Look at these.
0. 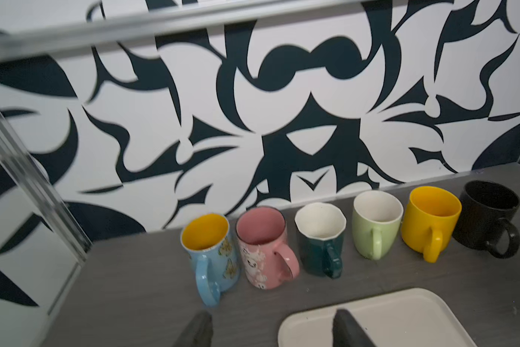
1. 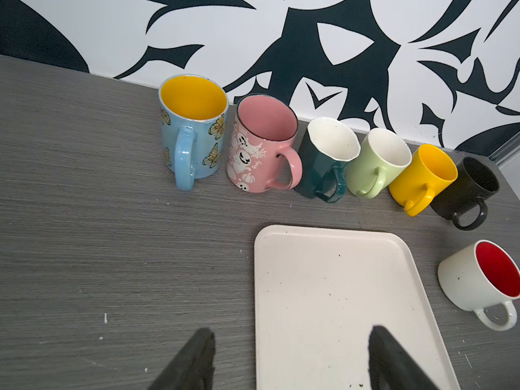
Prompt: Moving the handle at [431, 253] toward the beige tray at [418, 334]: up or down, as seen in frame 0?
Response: down

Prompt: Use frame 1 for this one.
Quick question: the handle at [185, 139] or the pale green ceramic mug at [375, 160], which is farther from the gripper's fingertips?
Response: pale green ceramic mug

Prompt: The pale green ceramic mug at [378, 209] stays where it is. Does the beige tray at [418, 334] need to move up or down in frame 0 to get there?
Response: up

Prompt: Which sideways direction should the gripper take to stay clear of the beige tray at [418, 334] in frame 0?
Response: left

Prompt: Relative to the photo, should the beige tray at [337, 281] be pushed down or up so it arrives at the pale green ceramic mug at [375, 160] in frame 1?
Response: up

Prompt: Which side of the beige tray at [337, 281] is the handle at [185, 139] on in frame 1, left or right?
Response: left

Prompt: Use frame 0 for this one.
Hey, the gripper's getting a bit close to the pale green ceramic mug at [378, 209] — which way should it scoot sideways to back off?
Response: left

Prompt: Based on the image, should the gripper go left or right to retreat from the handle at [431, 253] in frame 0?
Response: left

